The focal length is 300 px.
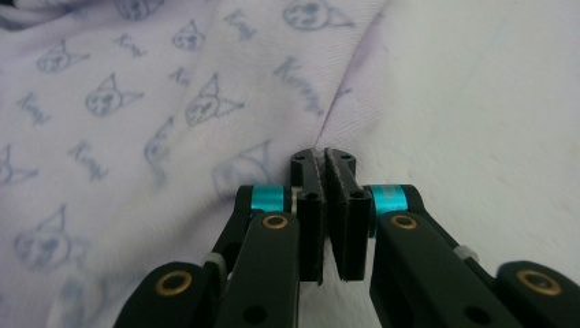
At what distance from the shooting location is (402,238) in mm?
63

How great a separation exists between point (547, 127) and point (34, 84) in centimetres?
27.3

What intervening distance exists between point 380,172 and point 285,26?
0.08m

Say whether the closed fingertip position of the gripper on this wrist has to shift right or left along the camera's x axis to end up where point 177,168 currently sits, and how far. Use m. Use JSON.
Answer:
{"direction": "left", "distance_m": 0.050}

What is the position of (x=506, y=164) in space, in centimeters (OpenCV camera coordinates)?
(9.7, 0.1, 13.1)

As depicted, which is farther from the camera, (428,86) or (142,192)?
(428,86)

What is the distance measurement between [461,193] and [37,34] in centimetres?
26.5

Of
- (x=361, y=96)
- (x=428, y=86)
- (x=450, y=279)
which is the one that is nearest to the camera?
(x=450, y=279)

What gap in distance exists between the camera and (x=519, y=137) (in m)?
0.14

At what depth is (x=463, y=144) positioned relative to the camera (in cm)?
13.8

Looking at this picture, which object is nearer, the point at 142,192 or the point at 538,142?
the point at 142,192

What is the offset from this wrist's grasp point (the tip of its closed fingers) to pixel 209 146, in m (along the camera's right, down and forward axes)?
(-0.040, -0.013, 0.002)

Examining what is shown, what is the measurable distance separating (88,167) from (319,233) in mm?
120

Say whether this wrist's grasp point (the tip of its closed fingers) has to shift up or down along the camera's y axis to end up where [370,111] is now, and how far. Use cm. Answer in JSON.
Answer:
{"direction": "up", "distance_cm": 3.0}

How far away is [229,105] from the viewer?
5.05 inches

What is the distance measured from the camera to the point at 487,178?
0.13 metres

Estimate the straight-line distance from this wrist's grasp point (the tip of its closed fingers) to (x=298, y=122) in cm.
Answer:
2.4

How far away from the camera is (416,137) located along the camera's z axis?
14.1 centimetres

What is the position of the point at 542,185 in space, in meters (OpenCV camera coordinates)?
(0.108, 0.009, 0.126)

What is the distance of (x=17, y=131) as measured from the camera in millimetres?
152

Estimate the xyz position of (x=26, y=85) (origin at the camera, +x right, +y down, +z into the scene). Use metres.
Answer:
(-0.151, -0.045, 0.169)

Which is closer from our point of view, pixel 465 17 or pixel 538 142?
pixel 538 142

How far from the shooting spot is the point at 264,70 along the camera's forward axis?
13.6 centimetres

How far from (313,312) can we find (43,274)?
0.10m

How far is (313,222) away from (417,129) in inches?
3.58

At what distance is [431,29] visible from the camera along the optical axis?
0.18 m

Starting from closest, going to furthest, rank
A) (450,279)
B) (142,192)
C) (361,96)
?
(450,279) → (142,192) → (361,96)
